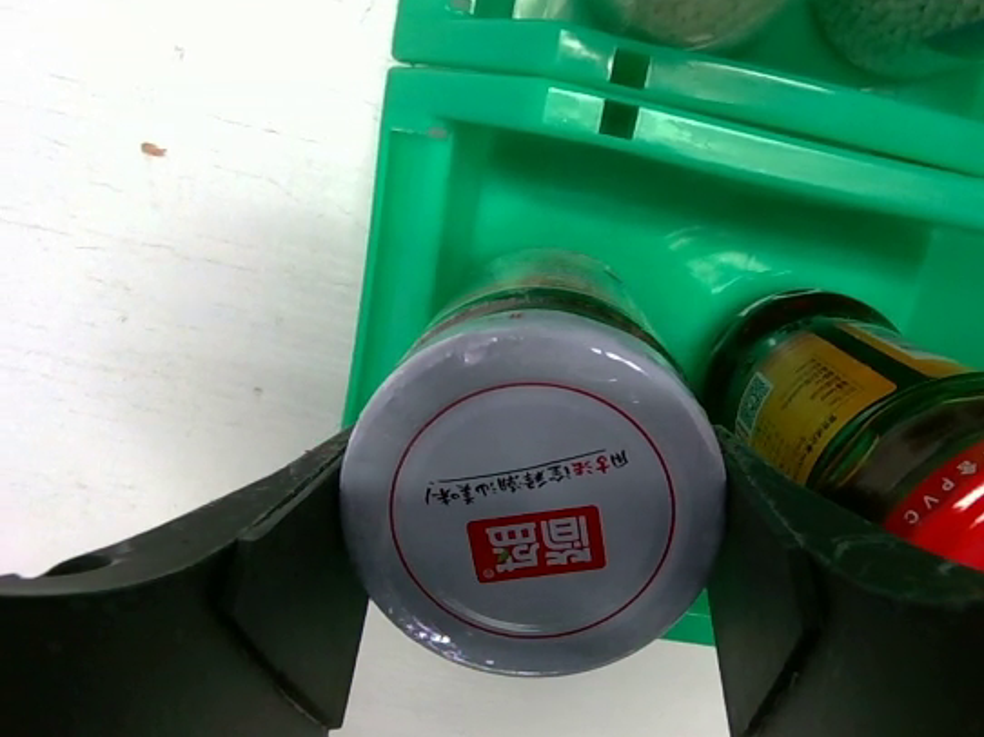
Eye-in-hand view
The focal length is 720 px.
required jaw opening for the silver-lidded jar: 59mm
the green bin distance from lens: 223mm
the green bin near x=874, y=262 distance from the silver-lidded jar near x=531, y=500: 163mm
